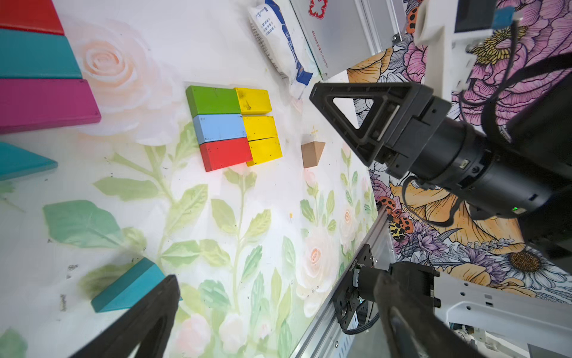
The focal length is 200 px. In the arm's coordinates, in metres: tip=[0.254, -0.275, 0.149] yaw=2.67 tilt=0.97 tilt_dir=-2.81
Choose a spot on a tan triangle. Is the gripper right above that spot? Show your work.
Tan triangle: pixel (312, 153)
Going straight down, the gripper lands at: (172, 246)
Error right in the image ~ 0.215 m
Error up in the image ~ 0.126 m
Image right, in the arm's axes = (cos(yaw), sin(yaw)) = (cos(2.67), sin(2.67)) = (-0.891, 0.454)
Image up, in the arm's axes = (-sin(yaw), cos(yaw)) = (-0.454, -0.891)
Move = error right * image right + error up * image up = 0.215 * (-0.891, 0.454) + 0.126 * (-0.454, -0.891) = (-0.249, -0.015) m
New position = tip + move = (0.254, -0.275) + (-0.249, -0.015) = (0.005, -0.290) m
Length of the move = sqrt((-0.249)**2 + (-0.015)**2) = 0.249 m
Lined up (within 0.02 m)? 0.249 >= 0.02, so no
